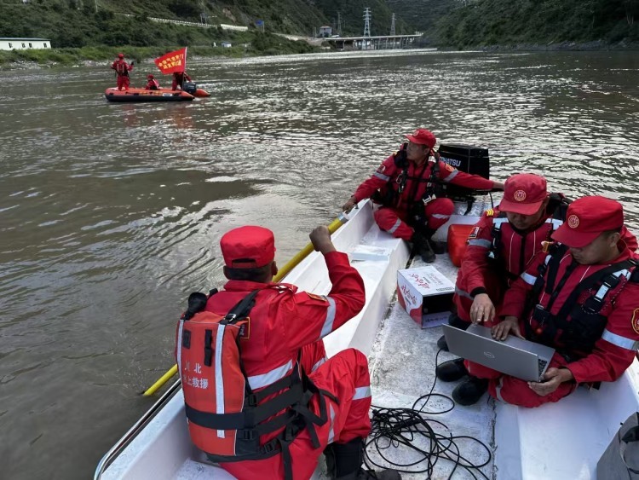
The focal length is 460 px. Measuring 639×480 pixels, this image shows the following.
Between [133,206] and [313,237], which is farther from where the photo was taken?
[133,206]

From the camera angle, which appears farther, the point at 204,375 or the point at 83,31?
the point at 83,31

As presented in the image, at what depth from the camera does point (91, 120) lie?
577 inches

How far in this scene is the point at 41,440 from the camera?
3.10 m

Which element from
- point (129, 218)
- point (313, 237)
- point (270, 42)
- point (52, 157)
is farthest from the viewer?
point (270, 42)

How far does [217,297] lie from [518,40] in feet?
183

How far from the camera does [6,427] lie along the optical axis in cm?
320

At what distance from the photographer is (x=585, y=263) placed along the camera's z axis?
2047 millimetres

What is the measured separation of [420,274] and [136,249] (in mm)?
3698

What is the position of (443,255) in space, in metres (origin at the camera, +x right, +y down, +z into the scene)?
(1.19, 0.15, 4.43)

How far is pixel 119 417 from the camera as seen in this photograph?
3285 millimetres

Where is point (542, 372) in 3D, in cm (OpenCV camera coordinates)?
(101, 60, 209)

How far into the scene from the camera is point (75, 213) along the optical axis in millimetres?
6805

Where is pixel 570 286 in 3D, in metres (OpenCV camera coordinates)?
(1.13, 0.21, 2.09)

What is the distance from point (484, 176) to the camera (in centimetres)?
493

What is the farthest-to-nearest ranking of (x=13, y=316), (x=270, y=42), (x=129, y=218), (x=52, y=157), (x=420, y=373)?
(x=270, y=42) → (x=52, y=157) → (x=129, y=218) → (x=13, y=316) → (x=420, y=373)

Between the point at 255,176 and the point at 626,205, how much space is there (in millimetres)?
5955

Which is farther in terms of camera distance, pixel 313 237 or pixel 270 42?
pixel 270 42

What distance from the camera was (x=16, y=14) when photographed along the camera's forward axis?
54.7m

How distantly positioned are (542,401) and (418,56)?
181 ft

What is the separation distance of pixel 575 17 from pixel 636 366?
50244mm

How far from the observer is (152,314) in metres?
4.38

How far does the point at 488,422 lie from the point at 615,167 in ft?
25.0
